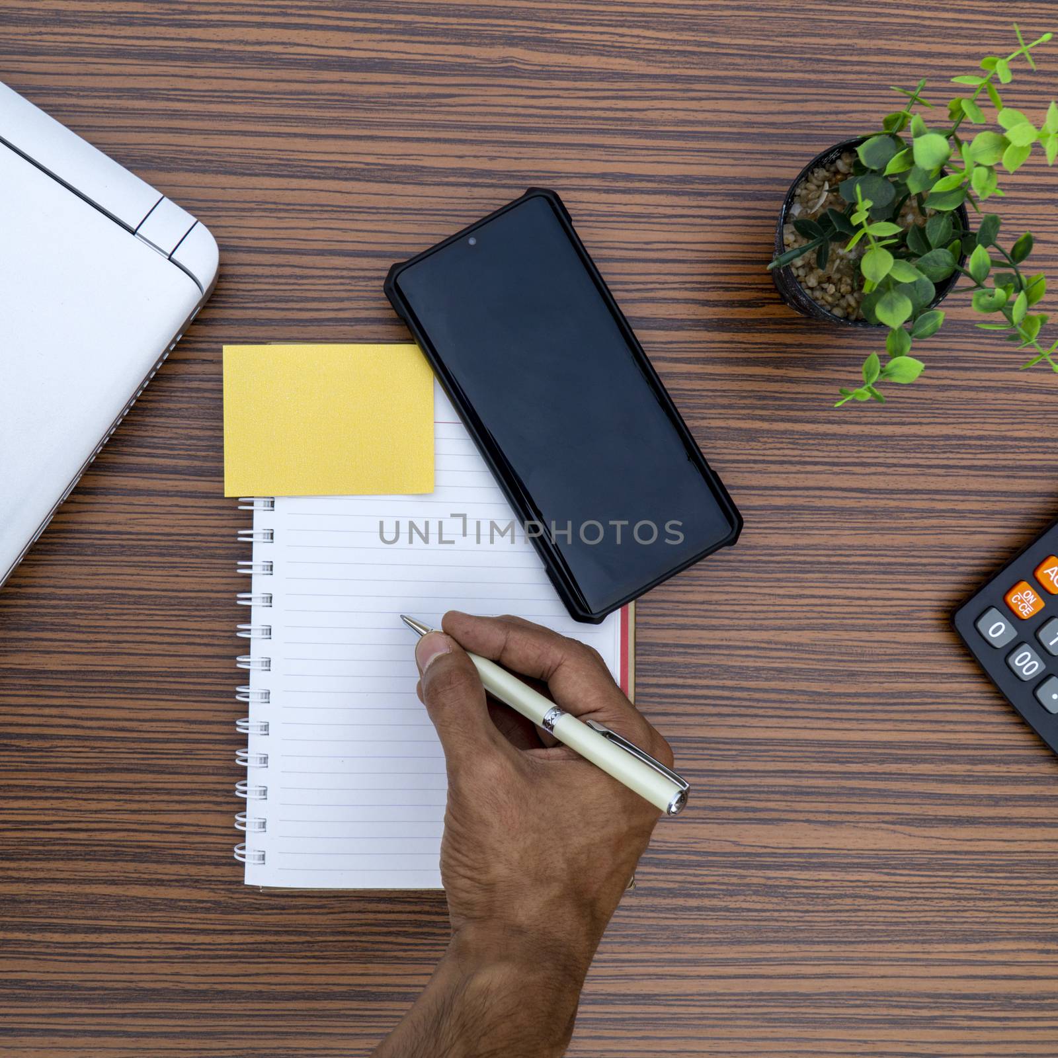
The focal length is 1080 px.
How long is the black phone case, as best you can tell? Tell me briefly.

It measures roughly 16.8 cm.

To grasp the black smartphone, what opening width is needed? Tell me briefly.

Maybe 7.7 cm.

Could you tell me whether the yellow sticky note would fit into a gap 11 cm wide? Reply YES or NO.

YES

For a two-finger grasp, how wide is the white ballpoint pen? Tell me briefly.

Around 1.2 cm across.

